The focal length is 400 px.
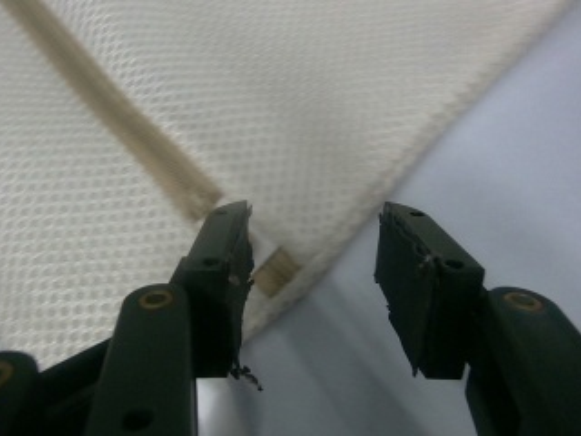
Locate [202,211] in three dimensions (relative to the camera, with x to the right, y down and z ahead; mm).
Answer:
(-27, -2, 122)

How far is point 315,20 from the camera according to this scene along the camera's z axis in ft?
0.543

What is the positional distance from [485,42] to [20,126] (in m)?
0.186

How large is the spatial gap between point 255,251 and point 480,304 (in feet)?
0.223

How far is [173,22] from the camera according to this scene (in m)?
0.163

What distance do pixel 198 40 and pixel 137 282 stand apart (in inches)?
4.11

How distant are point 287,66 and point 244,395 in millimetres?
122

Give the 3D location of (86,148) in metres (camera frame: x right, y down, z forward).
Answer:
(-0.077, -0.026, 0.145)

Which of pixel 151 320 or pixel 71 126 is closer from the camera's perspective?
pixel 151 320

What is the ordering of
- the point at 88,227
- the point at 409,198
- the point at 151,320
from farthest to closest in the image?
the point at 409,198 > the point at 88,227 > the point at 151,320

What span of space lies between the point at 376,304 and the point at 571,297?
64 mm

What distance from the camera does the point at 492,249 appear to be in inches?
5.41

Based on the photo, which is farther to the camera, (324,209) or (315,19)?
(315,19)

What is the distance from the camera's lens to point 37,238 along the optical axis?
0.120 meters

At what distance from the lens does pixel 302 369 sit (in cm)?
12.5

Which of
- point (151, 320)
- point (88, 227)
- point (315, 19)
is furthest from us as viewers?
point (315, 19)

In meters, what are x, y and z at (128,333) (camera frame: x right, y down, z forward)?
(-0.025, 0.018, 0.060)

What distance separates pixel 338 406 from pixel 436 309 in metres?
0.065

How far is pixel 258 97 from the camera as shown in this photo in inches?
5.95

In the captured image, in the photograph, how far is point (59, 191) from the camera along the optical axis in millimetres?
129

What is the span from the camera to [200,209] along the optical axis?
122 mm

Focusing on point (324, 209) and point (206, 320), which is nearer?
point (206, 320)

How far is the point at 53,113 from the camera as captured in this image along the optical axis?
15.2 centimetres
